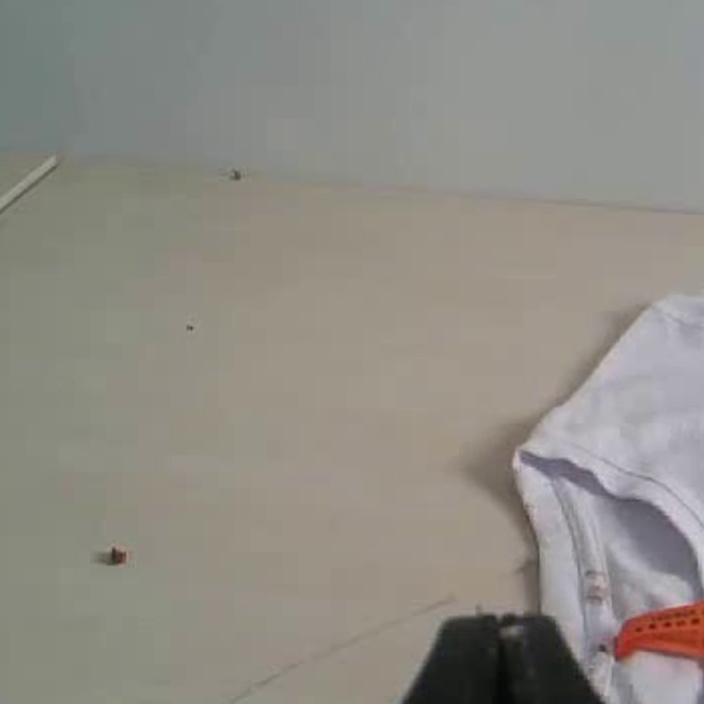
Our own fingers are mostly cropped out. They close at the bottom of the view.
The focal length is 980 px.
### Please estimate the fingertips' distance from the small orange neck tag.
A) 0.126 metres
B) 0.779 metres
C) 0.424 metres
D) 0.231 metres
D)

